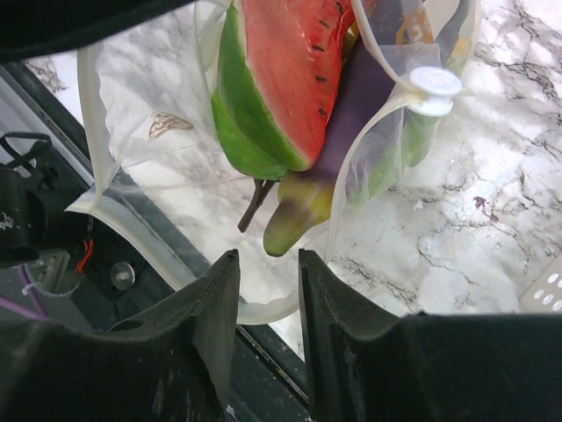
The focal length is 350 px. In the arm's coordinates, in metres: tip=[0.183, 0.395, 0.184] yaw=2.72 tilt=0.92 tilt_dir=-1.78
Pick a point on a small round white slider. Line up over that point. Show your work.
Small round white slider: at (440, 83)
Spot straight below the gripper: (273, 257)
Offset right in the image ≈ 0.065 m
Offset up in the image ≈ 0.056 m
Image right, in the arm's axes = (cos(yaw), sin(yaw)) = (cos(2.72), sin(2.72)) = (-0.912, 0.409)
Image up, in the arm's axes = (-sin(yaw), cos(yaw)) = (-0.409, -0.912)
Move = offset right * image right + offset up * image up = 0.065 * (-0.912, 0.409) + 0.056 * (-0.409, -0.912) = (-0.082, -0.024) m
New position = tip + move = (0.183, 0.395) + (-0.082, -0.024) = (0.101, 0.371) m
Distance to move = sqrt((-0.082)^2 + (-0.024)^2) = 0.085 m
Lined up already (within 0.02 m)? 0.085 >= 0.02, so no
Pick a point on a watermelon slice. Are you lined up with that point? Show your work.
Watermelon slice: at (279, 53)
Spot straight below the gripper: (273, 257)
Offset right in the image ≈ 0.007 m
Offset up in the image ≈ 0.087 m
Image right, in the arm's axes = (cos(yaw), sin(yaw)) = (cos(2.72), sin(2.72)) = (-0.912, 0.409)
Image up, in the arm's axes = (-sin(yaw), cos(yaw)) = (-0.409, -0.912)
Move = offset right * image right + offset up * image up = 0.007 * (-0.912, 0.409) + 0.087 * (-0.409, -0.912) = (-0.042, -0.076) m
New position = tip + move = (0.183, 0.395) + (-0.042, -0.076) = (0.141, 0.319) m
Distance to move = sqrt((-0.042)^2 + (-0.076)^2) = 0.087 m
Lined up (within 0.02 m)? 0.087 >= 0.02, so no
